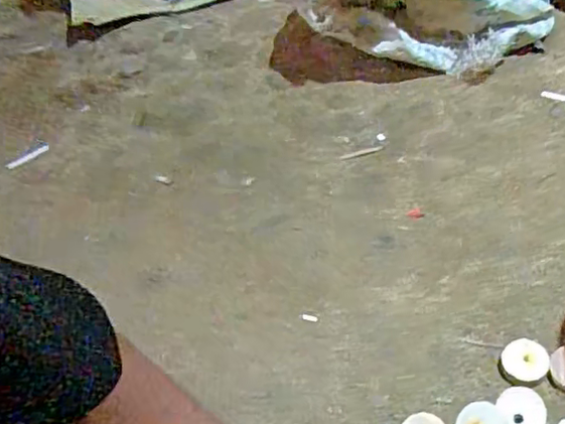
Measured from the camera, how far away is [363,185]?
35.95 inches

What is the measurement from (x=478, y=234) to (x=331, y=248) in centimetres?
19.7

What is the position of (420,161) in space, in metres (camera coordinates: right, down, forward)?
(0.209, -0.076, 0.929)

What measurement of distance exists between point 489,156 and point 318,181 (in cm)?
26.2

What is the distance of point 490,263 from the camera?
2.532 ft

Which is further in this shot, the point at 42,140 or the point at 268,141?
the point at 42,140

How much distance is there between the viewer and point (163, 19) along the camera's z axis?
52.76 inches

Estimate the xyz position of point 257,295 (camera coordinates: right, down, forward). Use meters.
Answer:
(-0.025, 0.099, 0.791)

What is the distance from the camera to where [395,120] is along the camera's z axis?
0.99m

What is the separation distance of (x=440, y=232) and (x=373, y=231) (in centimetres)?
9.1

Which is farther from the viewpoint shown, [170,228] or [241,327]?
[170,228]

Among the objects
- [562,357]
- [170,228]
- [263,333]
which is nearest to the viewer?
[562,357]

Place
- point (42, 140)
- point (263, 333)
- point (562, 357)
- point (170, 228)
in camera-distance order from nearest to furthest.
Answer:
point (562, 357) → point (263, 333) → point (170, 228) → point (42, 140)

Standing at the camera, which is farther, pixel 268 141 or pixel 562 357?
pixel 268 141

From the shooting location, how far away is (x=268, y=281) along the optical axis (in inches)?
31.71

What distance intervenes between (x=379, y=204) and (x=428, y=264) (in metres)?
0.12

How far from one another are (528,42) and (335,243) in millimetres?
537

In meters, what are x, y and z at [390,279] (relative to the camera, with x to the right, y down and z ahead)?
(0.136, 0.085, 0.784)

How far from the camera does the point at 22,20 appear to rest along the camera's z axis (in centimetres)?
142.0

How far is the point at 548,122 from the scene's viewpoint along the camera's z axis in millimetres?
929

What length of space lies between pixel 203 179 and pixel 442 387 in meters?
0.48

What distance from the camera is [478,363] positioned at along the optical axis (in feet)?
2.23

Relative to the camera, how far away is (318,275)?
80.5 centimetres
